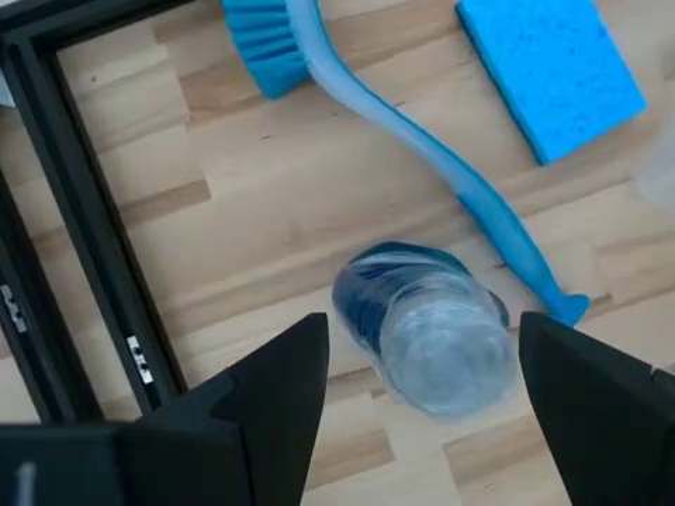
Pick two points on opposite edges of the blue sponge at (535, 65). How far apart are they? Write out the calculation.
Real size ≈ 6.5 cm
Edges: (497, 86), (605, 28)
Size in pixels = √((605 - 497)² + (86 - 28)²) = 123 px
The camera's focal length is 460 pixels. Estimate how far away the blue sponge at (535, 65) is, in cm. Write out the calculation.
Depth = focal length × real size / size in pixels = 460 × 6.5 / 123 = 24.3 cm
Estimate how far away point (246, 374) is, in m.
0.074
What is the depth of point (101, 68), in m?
0.258
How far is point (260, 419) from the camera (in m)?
0.064
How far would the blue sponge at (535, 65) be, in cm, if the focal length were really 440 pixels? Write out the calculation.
Depth = focal length × real size / size in pixels = 440 × 6.5 / 123 = 23.3 cm
